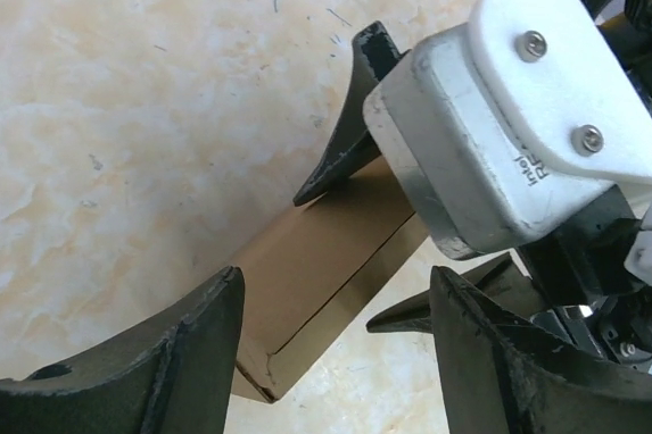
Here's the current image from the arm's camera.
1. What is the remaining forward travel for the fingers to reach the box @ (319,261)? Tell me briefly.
The box: 0.036 m.
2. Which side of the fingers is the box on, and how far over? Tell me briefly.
From here, 0.007 m to the left.
